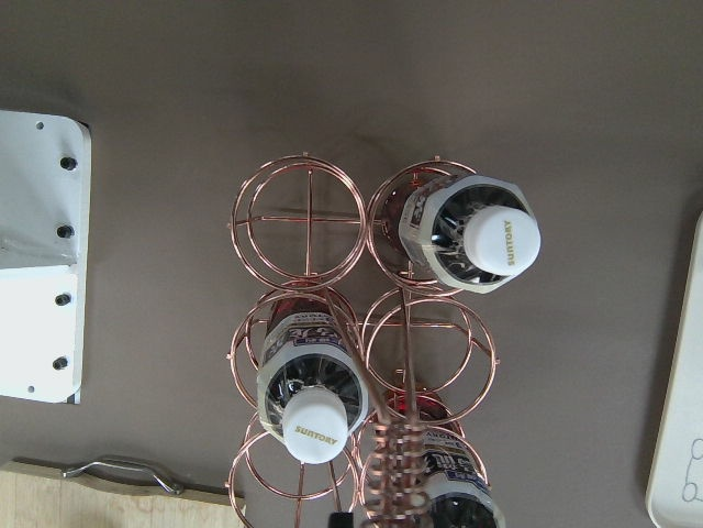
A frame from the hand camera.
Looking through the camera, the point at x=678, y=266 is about 431mm away.
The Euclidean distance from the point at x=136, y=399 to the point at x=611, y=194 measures 460mm.
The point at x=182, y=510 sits 471mm from the camera.
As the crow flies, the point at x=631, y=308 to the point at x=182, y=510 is 440mm.
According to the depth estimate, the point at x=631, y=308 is 438mm from the camera.
